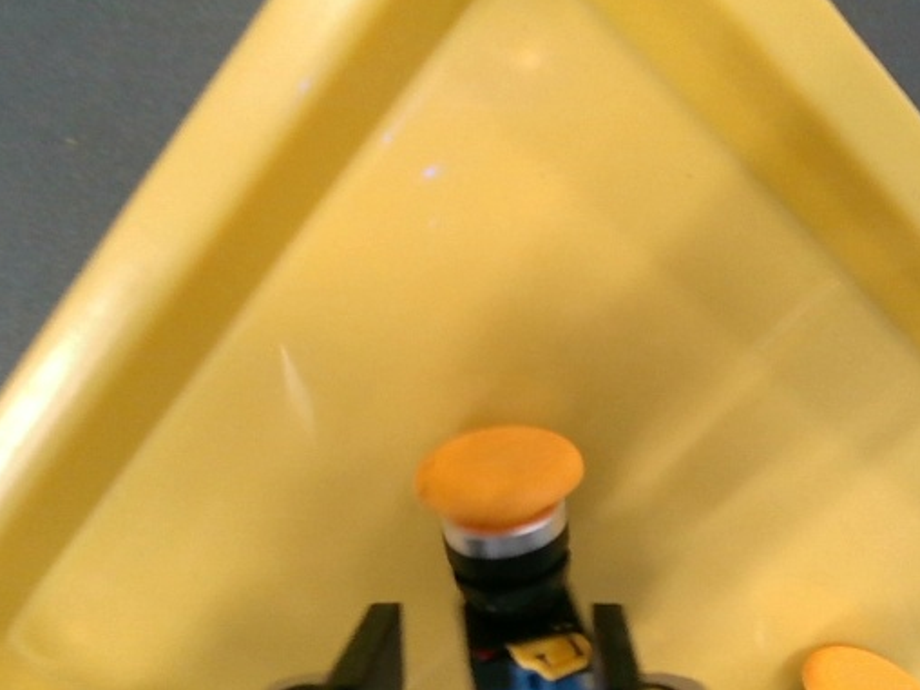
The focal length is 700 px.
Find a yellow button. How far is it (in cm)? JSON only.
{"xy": [506, 493], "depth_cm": 14.4}
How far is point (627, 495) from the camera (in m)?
0.186
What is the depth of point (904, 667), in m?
0.219
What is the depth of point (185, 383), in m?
0.161
